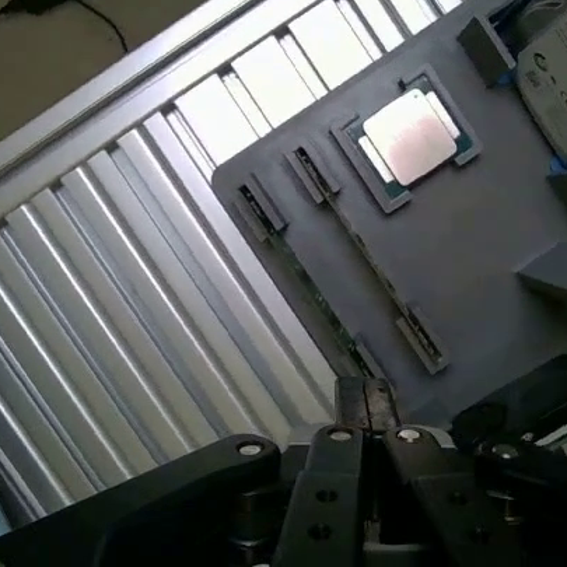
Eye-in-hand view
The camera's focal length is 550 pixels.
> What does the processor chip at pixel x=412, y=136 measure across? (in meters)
Around 0.049 meters
